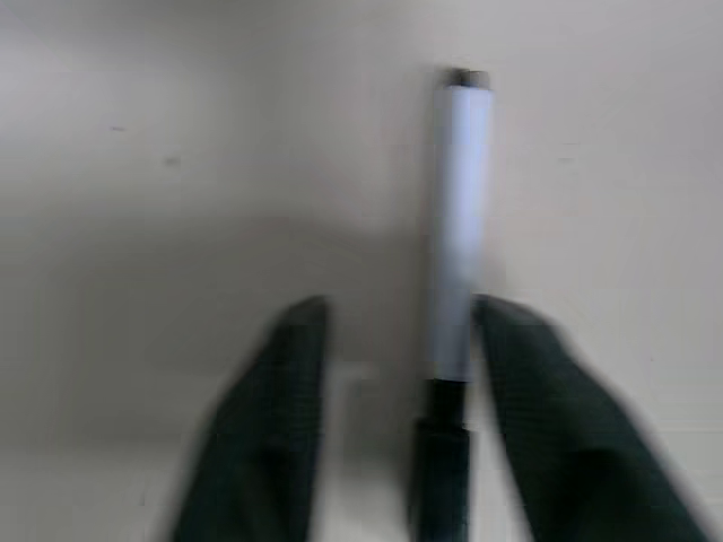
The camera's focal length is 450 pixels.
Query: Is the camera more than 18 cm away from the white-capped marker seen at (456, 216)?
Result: No.
